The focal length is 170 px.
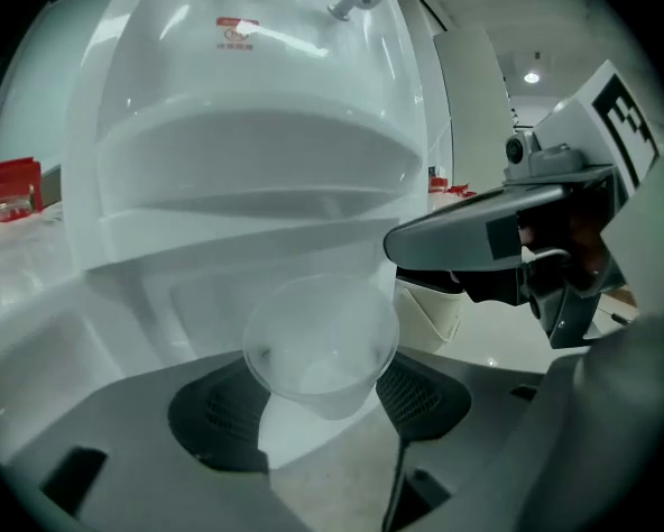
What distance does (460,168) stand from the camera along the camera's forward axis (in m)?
0.870

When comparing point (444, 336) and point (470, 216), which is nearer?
point (470, 216)

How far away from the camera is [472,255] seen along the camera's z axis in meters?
0.064

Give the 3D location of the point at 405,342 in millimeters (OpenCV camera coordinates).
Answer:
(213, 221, 446)

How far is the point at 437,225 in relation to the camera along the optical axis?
76mm

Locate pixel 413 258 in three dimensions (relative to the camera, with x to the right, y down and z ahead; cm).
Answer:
(4.7, -0.4, 9.3)

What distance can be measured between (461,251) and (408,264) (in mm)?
32

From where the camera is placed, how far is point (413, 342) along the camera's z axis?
424 millimetres

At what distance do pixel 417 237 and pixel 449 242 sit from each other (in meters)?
0.018

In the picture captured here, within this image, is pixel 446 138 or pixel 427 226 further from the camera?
pixel 446 138

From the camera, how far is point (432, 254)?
0.082 m

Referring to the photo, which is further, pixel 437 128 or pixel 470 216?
pixel 437 128

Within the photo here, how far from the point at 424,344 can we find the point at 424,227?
1.439 ft

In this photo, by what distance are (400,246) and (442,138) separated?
1335 millimetres

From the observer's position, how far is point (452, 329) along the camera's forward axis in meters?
0.383

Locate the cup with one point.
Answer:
[322,340]

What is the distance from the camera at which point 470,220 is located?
0.061 metres

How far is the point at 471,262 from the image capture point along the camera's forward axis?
6.5 centimetres
